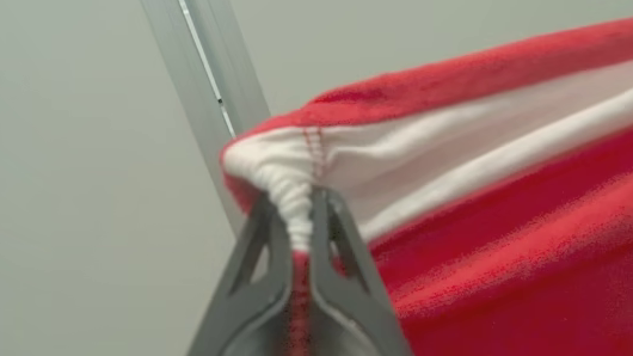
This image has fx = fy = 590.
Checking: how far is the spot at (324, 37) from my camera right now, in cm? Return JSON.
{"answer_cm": 52.7}
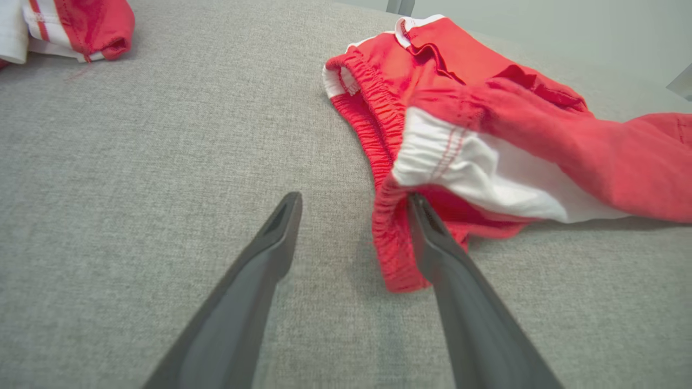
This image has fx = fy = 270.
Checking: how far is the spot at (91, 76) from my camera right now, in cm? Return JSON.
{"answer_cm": 16.2}
